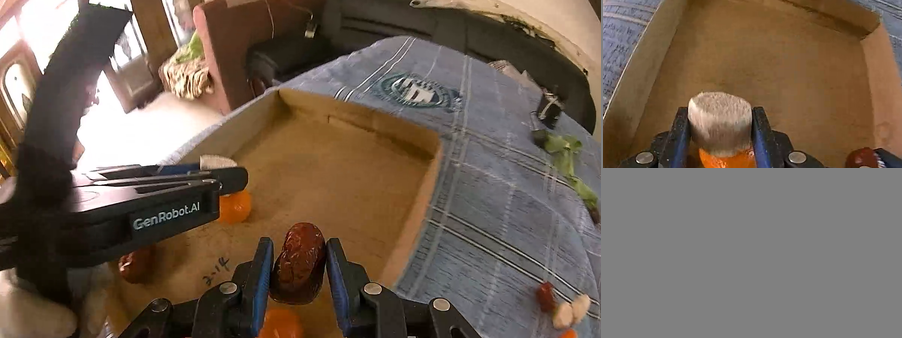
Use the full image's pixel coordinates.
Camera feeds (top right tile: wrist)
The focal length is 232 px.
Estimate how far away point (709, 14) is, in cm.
20.5
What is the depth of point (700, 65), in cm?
17.4
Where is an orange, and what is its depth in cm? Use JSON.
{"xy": [728, 166], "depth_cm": 11.1}
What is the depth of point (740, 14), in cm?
21.0
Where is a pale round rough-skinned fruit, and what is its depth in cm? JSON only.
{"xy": [719, 121], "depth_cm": 9.9}
